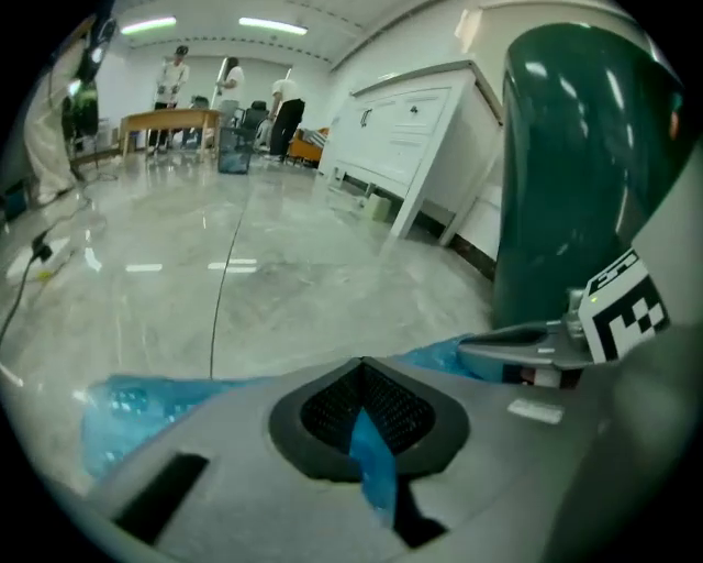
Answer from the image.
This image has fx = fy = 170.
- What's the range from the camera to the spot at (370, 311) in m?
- 0.263 metres
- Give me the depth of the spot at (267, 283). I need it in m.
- 0.233 metres
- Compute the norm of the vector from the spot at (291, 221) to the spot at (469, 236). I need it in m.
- 0.924 metres
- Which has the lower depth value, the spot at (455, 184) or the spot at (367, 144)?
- The spot at (455, 184)
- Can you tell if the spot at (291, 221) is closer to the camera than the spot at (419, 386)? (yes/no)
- No
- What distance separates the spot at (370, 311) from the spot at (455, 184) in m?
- 0.776 metres
